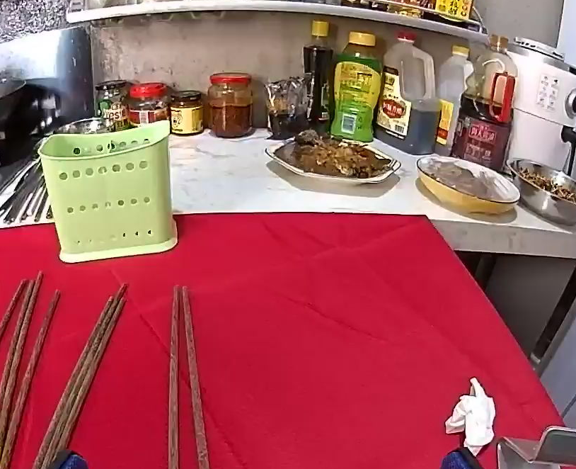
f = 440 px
How far back from the lens is the point at 346,3?
The camera is 763 millimetres from the point at 346,3.

Please tell me the depth of the point at 5,399 as seen from the camera.
Roughly 281 millimetres from the viewpoint.

Does the point at 178,455 appear deeper in the image than the point at 526,416? Reply YES or NO.
NO.

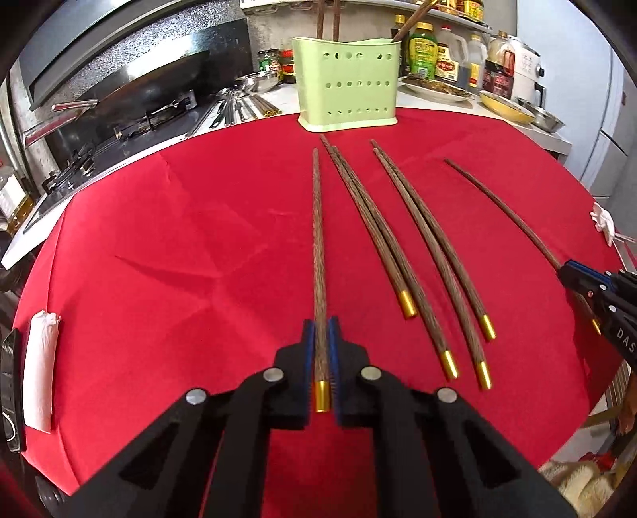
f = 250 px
How far back from the lens is the point at 359,476?
The camera is 84 millimetres from the point at 359,476.

Please tell me the depth of the point at 351,444 as seen from the camera.
Roughly 95 millimetres from the viewpoint.

Does the point at 364,205 appear deeper in the image than the point at 435,115? Reply YES or NO.
NO.

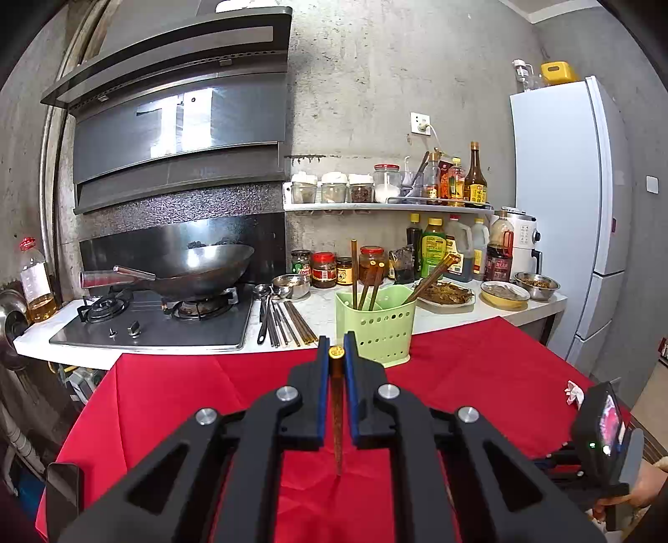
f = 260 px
How far back from the lens is the point at 306,214?
The camera is 875 millimetres from the point at 306,214.

Please tell me the depth of the point at 464,340 as seen from the camera.
Roughly 533 millimetres from the viewpoint.

Does the point at 423,194 appear deeper in the image than the point at 522,444? Reply YES or NO.
YES.

